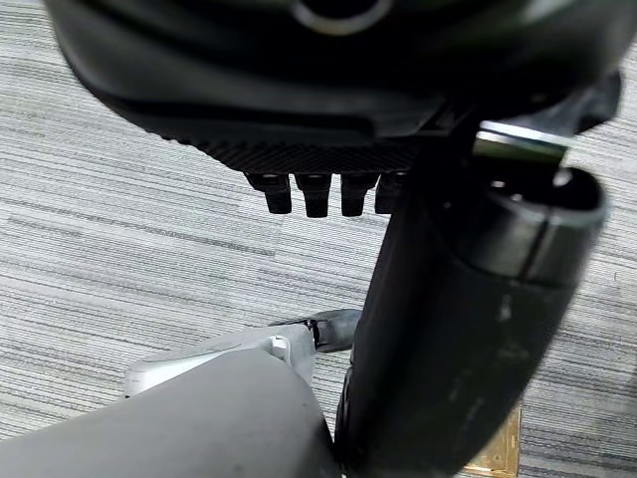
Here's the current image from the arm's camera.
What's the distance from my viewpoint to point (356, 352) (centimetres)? Approximately 7.1 centimetres.
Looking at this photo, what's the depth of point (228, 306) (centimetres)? Its depth is about 54.7 centimetres.
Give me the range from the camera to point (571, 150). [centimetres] Around 65.4 centimetres.
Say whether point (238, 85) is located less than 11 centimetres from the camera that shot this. Yes
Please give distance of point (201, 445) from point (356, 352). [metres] Straight line: 0.043 metres.
